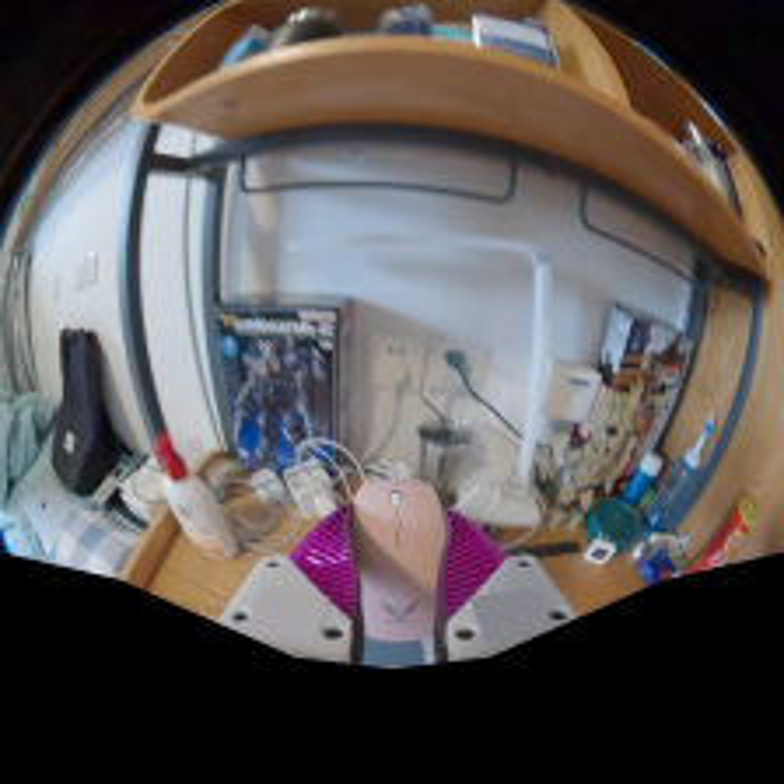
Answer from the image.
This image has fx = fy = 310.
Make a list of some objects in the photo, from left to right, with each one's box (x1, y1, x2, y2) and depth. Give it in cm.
- white bottle: [158, 434, 238, 560], 28.7 cm
- model kit box: [217, 298, 354, 472], 41.9 cm
- white power strip: [284, 458, 336, 518], 43.4 cm
- green round container: [584, 497, 640, 553], 42.5 cm
- blue bottle: [623, 452, 662, 508], 42.8 cm

